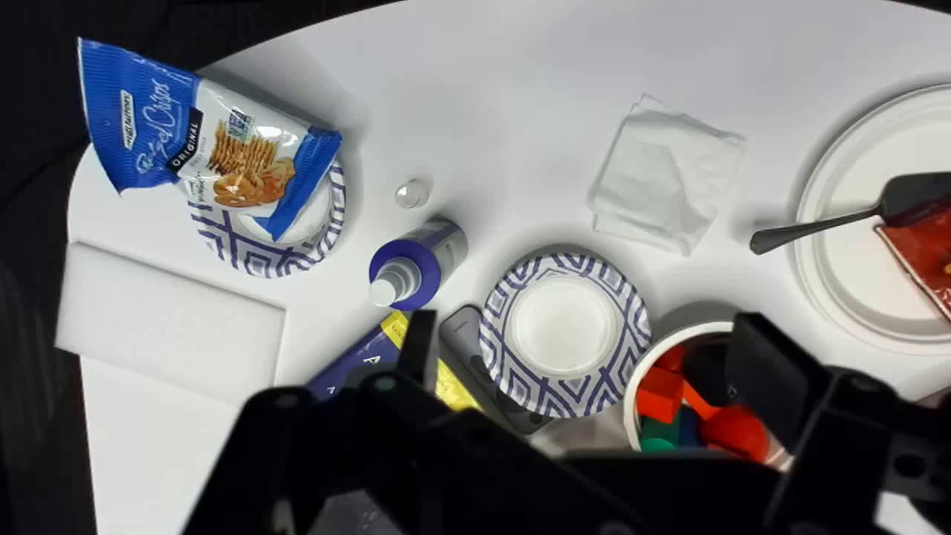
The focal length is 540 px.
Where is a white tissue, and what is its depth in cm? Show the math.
Location: (662, 184)
Endpoints: (637, 240), (692, 117)
Size in the image = √((692 − 637)² + (240 − 117)²) = 135 px
Actual size ≈ 11.4 cm
Distance from the camera = focal length × actual size ÷ size in the image = 540 × 11.4 ÷ 135 = 45.6 cm
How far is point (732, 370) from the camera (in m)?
0.160
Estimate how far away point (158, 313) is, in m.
0.573
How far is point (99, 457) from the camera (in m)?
0.624
